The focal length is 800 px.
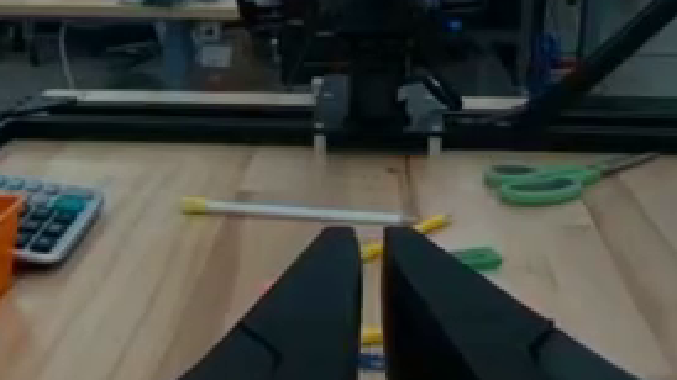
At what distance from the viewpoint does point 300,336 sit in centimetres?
7.3

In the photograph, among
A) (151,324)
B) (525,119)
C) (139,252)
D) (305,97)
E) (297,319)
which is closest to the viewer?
(297,319)

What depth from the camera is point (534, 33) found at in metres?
3.544

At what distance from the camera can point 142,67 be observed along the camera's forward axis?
3344mm

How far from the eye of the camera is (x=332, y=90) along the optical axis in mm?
822

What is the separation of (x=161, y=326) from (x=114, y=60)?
10.198 ft

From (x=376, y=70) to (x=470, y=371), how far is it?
695mm

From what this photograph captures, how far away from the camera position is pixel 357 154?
749 mm

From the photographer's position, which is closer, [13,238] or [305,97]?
[13,238]

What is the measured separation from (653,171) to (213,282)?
0.413 metres

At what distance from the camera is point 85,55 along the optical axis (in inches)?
135.90

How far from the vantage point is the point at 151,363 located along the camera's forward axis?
1.435 feet

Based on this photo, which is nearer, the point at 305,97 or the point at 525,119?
the point at 525,119

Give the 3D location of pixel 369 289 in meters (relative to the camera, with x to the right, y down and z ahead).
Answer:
(0.019, 0.063, 0.516)

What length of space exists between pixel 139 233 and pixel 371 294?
190 millimetres

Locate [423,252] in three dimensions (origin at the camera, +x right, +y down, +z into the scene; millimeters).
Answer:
(10, 7, 96)

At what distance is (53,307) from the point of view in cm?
49.1

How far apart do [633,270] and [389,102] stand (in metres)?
0.295

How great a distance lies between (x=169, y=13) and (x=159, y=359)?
154.0cm

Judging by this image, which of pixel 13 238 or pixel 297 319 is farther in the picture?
pixel 13 238

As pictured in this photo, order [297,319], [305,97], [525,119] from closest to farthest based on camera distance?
[297,319], [525,119], [305,97]

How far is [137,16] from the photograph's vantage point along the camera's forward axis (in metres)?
1.882

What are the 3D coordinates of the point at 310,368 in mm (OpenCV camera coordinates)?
(-2, 15, 68)
